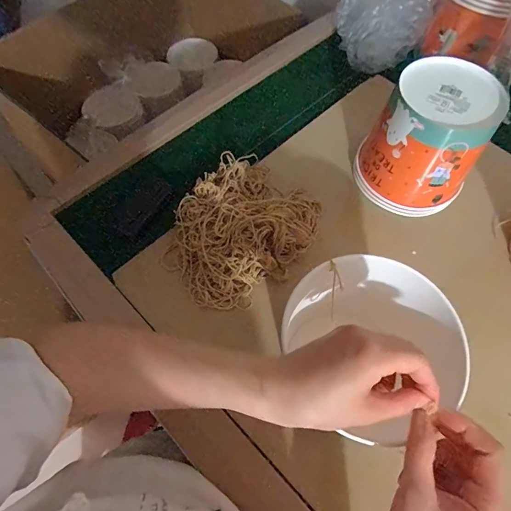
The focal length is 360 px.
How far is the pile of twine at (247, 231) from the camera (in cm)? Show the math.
Edges: (296, 191), (202, 307)
Actual size ≈ 20.3 cm
Apparent size = √((296 − 202)² + (307 − 191)²) = 149 px
Depth = focal length × actual size / apparent size = 360 × 20.3 / 149 = 49.0 cm
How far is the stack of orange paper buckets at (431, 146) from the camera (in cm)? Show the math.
Edges: (472, 63), (388, 211)
Actual size ≈ 23.4 cm
Apparent size = √((472 − 388)² + (211 − 63)²) = 170 px
Depth = focal length × actual size / apparent size = 360 × 23.4 / 170 = 49.6 cm
